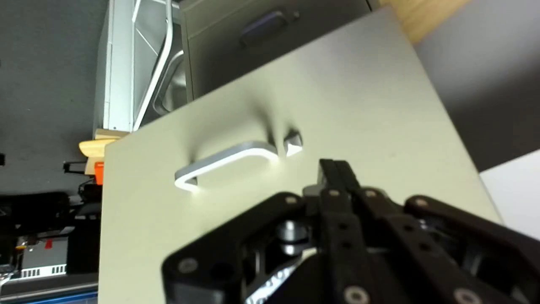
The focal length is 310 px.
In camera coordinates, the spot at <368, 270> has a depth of 7.6 cm.
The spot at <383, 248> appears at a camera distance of 10.1 cm.
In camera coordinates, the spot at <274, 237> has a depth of 11.8 cm.
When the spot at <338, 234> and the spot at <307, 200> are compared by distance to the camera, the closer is the spot at <338, 234>.
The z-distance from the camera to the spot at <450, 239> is 11.0 cm.
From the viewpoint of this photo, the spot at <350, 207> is 11.7 cm away.
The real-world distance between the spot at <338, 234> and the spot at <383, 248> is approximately 1.9 cm.
